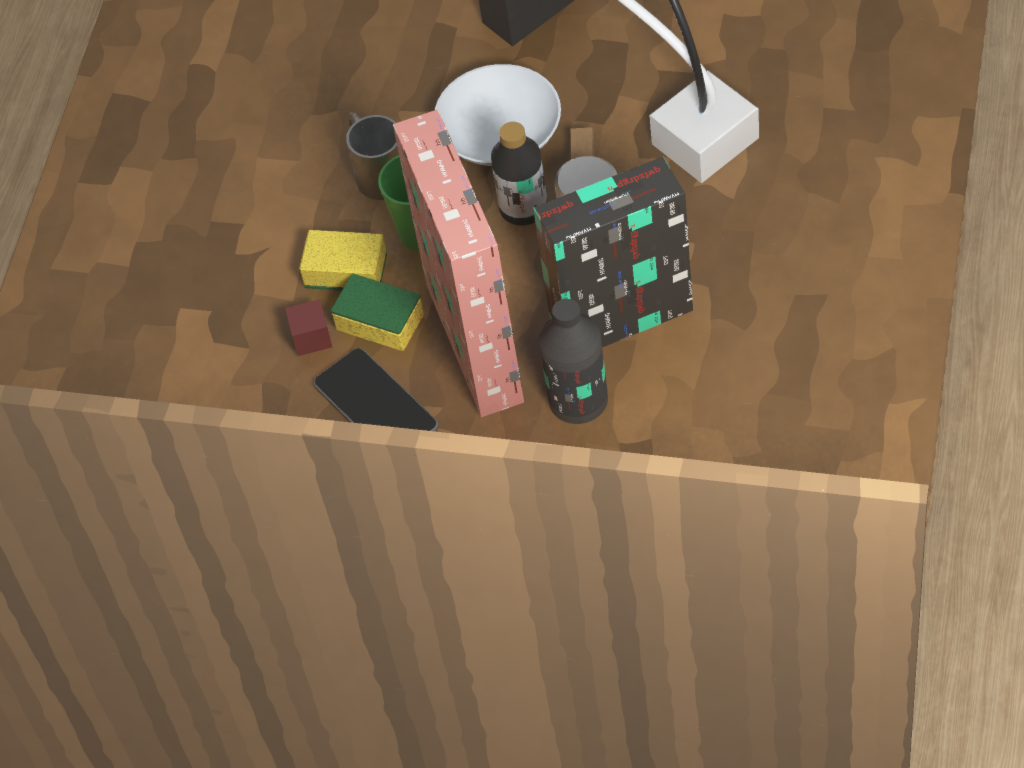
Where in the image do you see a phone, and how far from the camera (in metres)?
[371,394], 3.041 metres

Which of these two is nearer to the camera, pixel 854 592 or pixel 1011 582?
pixel 854 592

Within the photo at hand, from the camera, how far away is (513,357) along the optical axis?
2.94 metres

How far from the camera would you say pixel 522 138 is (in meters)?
3.06

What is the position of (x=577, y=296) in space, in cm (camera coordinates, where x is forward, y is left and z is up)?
(295.6, -7.4, 9.8)

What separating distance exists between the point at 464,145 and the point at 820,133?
43.5cm

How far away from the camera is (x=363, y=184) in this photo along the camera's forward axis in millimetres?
3194

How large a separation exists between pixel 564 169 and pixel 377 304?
0.27 meters

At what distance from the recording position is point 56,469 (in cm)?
259.9

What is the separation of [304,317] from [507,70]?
1.424 feet

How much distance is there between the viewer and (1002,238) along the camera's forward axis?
419.1cm

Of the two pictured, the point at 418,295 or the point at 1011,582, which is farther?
the point at 1011,582

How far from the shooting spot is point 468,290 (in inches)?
110.95

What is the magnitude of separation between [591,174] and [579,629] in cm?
62.5

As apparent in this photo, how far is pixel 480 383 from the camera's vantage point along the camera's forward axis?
296.4cm

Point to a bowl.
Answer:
[495, 105]

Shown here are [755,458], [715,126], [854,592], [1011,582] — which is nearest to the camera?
[854,592]

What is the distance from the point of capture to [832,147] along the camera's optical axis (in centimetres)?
318.7

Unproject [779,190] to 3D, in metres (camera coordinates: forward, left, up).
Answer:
(3.158, -0.321, 0.232)
